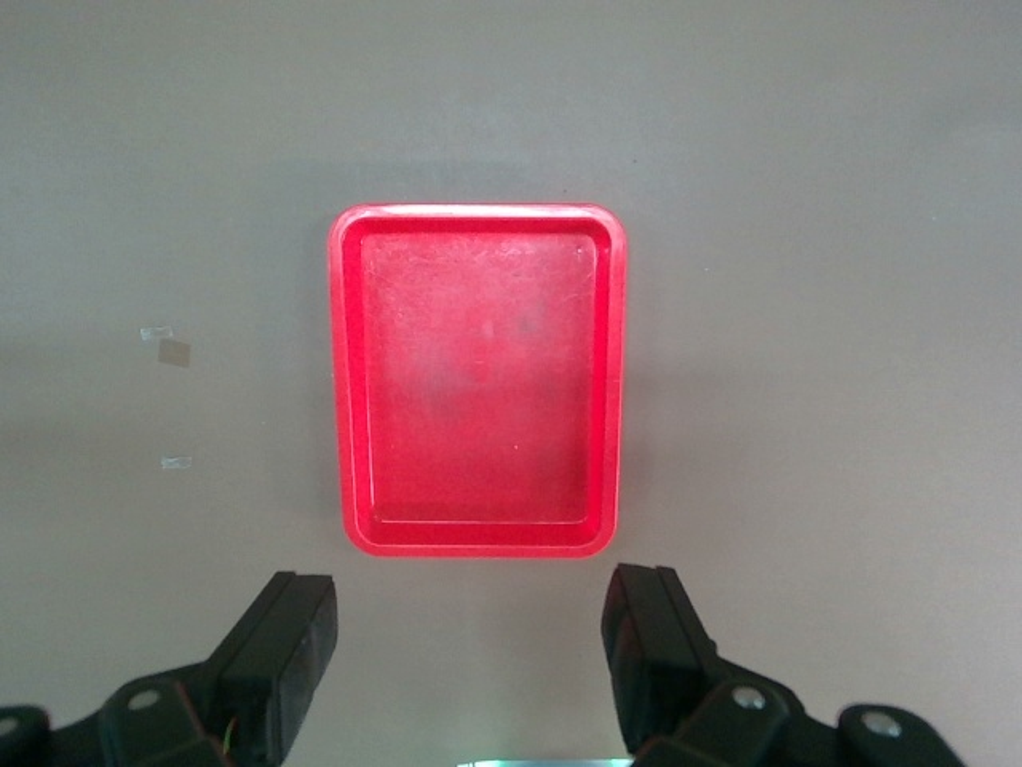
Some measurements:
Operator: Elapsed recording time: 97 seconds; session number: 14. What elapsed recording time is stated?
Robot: 97 seconds
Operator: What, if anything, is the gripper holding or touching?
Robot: The gripper does not appear to be holding or touching anything.
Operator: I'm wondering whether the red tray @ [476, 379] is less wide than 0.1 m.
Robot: no
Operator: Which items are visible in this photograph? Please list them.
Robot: Red tray, black gripper fingers, small tape-like patches, grey surface
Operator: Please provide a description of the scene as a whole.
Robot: An empty red rectangular tray with rounded corners rests on a plain grey surface. Two black gripper fingers extend into view from the bottom edge, spread apart. A few small patches resembling tape are visible on the surface to the left of the tray.
